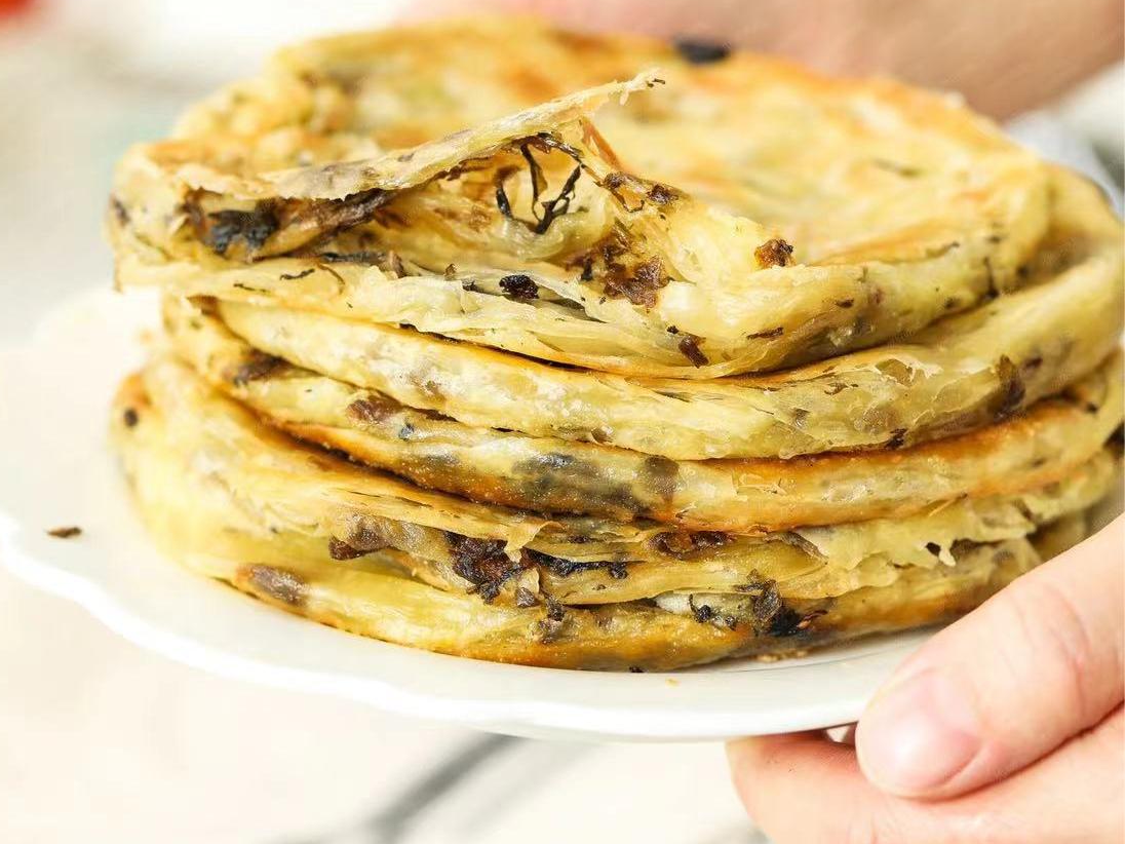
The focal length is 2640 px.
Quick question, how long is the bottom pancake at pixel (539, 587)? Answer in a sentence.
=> I'd put the bottom pancake at pixel (539, 587) at 12.2 cm.
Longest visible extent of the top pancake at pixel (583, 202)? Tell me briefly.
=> close to 12.4 cm
